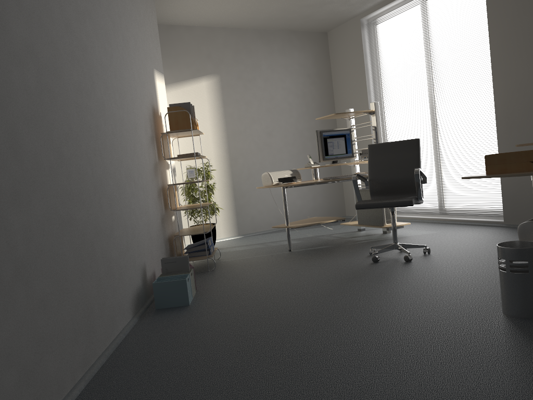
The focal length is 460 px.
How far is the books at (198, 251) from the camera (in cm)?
476.2
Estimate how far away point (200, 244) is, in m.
4.709
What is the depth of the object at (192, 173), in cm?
471.8
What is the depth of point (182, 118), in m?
4.572
